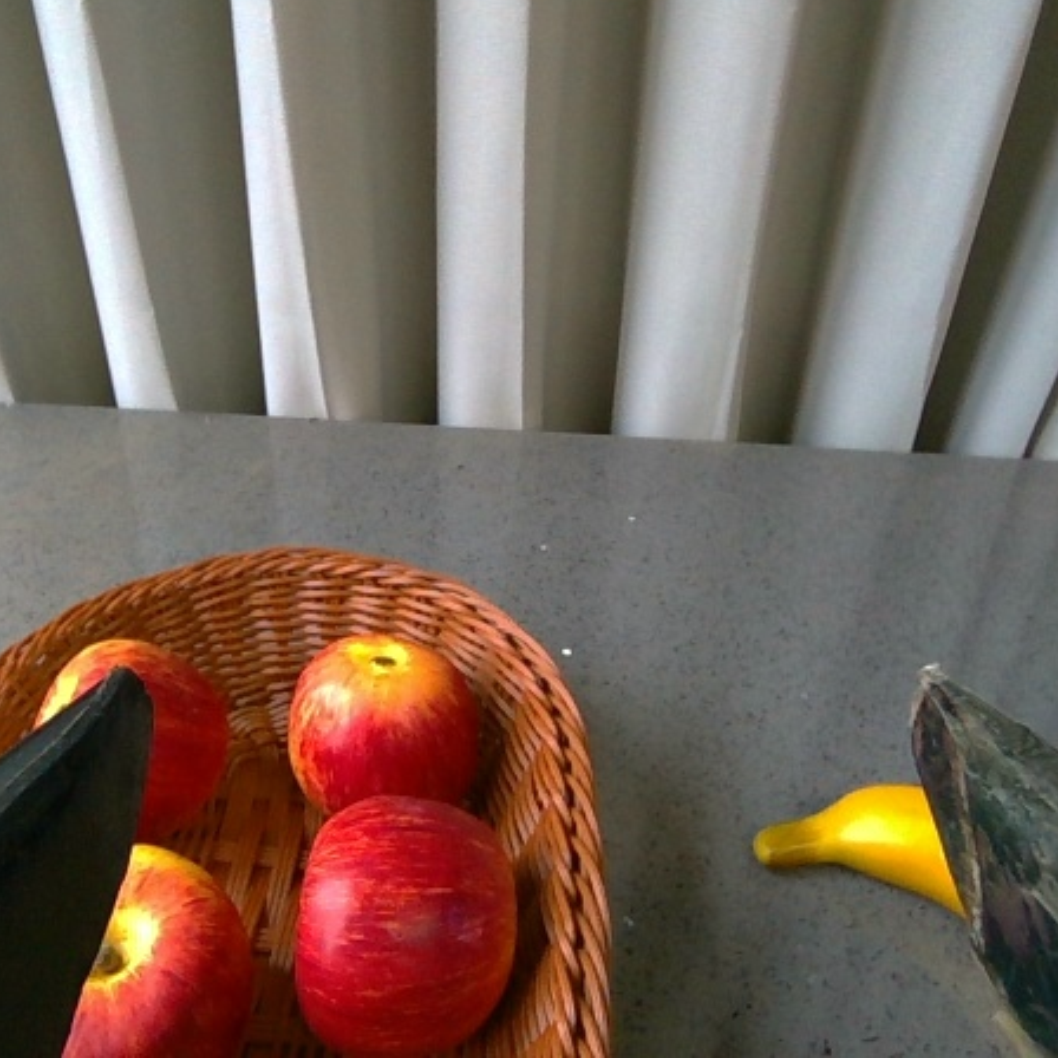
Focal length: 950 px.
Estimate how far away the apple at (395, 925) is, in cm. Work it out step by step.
True size ≈ 6.2 cm
Edge pixels: (296, 925), (516, 925)
Apparent size = 516 - 296 = 220 px
Depth = focal length · true size / apparent size = 950 · 6.2 / 220 = 26.8 cm
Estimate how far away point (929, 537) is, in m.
0.58
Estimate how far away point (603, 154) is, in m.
0.62
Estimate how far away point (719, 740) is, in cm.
43.2
